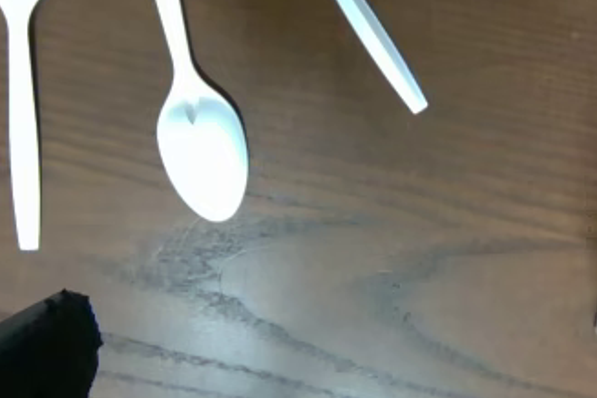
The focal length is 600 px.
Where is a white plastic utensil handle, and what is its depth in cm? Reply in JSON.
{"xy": [24, 117], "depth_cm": 25.5}
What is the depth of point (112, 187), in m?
0.26
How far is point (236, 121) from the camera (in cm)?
26.5
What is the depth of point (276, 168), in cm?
26.9
